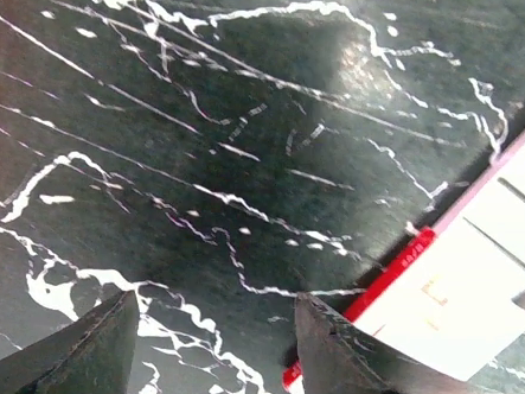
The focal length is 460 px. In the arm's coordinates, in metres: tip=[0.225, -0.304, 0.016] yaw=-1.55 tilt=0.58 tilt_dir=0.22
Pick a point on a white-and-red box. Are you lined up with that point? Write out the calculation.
White-and-red box: at (469, 277)
Where the gripper would land: (219, 296)
Error right in the picture ~ 0.074 m
Error up in the picture ~ 0.016 m
Picture right, in the arm's axes = (cos(yaw), sin(yaw)) = (cos(-1.55), sin(-1.55)) = (0.021, -1.000)
Picture up, in the arm's axes = (-sin(yaw), cos(yaw)) = (1.000, 0.021)
Move = error right * picture right + error up * picture up = 0.074 * (0.021, -1.000) + 0.016 * (1.000, 0.021) = (0.018, -0.074) m
New position = tip + move = (0.225, -0.304) + (0.018, -0.074) = (0.243, -0.378) m
Length of the move = sqrt(0.018**2 + (-0.074)**2) = 0.076 m
Lined up (within 0.02 m)? 0.076 >= 0.02, so no
